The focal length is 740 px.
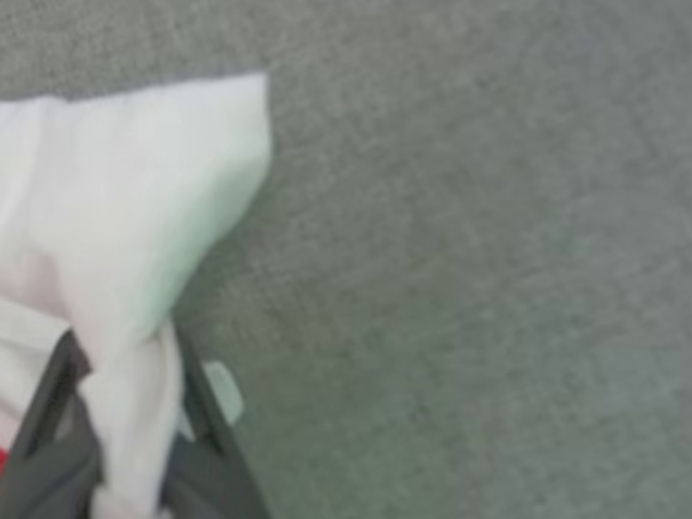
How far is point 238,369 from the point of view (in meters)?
0.11

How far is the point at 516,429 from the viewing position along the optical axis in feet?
0.39

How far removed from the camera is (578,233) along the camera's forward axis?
0.13m

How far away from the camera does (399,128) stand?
0.13m

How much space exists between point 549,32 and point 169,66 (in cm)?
6.2

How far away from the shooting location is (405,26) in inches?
5.19

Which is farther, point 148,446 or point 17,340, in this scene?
point 17,340

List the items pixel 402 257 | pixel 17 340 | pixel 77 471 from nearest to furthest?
pixel 77 471, pixel 17 340, pixel 402 257

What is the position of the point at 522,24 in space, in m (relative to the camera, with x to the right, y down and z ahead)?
(0.027, -0.038, 0.136)

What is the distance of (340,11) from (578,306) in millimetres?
60

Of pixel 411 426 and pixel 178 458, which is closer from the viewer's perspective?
pixel 178 458

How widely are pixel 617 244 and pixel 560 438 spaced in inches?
1.24

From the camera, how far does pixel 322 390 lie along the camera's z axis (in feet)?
0.38

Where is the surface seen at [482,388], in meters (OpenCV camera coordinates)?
(0.020, 0.020, 0.120)

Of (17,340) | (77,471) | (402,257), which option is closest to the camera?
(77,471)

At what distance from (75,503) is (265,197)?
0.207ft

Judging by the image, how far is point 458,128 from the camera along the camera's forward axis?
5.09 inches

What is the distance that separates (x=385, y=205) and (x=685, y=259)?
0.151 ft

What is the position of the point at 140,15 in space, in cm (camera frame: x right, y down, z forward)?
(-3.4, -4.2, 12.2)

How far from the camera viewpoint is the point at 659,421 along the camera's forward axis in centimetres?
12.5

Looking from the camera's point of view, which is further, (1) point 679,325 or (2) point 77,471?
(1) point 679,325

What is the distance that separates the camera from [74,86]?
0.12m
